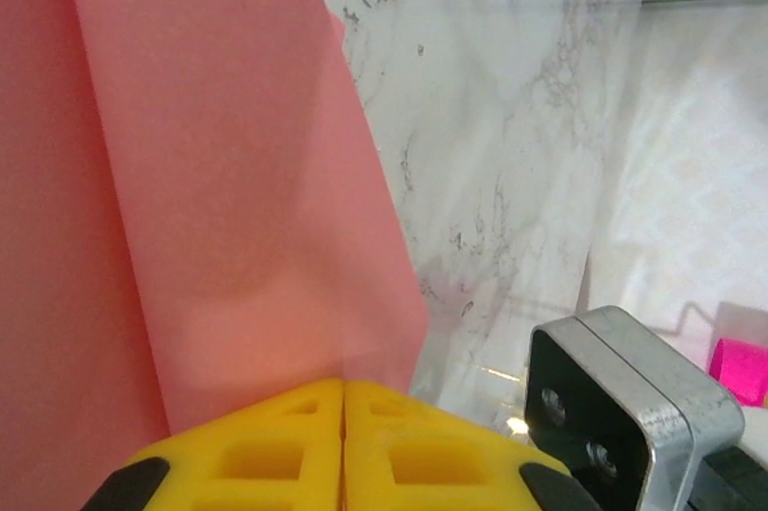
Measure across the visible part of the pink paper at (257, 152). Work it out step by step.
Actual size: about 3.9 cm
Opposite edges: (116, 184), (368, 128)
Size in pixels = sqrt((368 - 116)^2 + (184 - 128)^2) = 258 px
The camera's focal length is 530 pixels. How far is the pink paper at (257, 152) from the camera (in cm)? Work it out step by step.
Depth = focal length * actual size / size in pixels = 530 * 3.9 / 258 = 8.0 cm
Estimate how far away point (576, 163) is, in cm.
42.6
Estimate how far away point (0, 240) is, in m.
0.067
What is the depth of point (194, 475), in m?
0.061
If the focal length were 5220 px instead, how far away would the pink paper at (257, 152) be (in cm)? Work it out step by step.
Depth = focal length * actual size / size in pixels = 5220 * 3.9 / 258 = 78.9 cm
